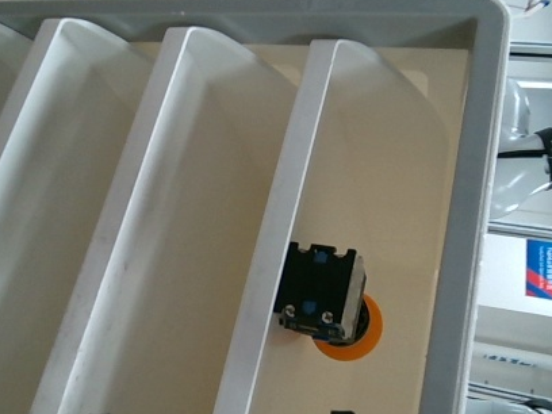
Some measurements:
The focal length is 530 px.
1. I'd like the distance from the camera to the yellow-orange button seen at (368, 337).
0.234 m
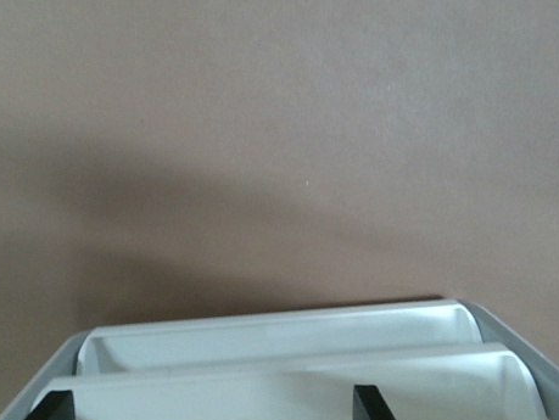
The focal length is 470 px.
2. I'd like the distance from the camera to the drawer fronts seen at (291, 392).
0.245 m
